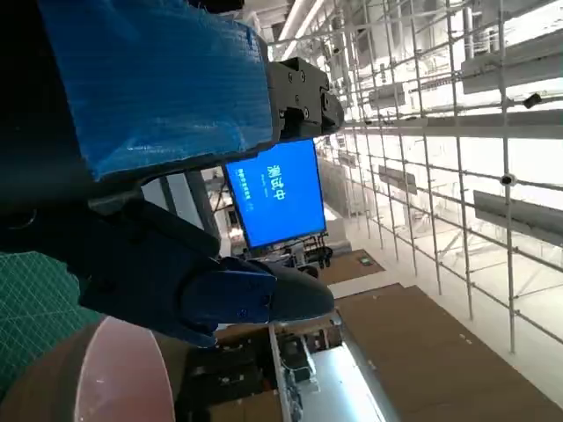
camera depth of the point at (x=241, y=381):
2.61 metres
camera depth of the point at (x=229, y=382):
2.60 metres
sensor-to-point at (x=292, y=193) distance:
1.28 metres
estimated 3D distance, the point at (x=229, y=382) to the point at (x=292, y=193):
1.95 metres
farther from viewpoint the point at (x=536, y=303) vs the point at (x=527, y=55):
the point at (x=536, y=303)
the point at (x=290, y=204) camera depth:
1.30 metres
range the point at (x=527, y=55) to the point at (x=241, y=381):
3.05 metres
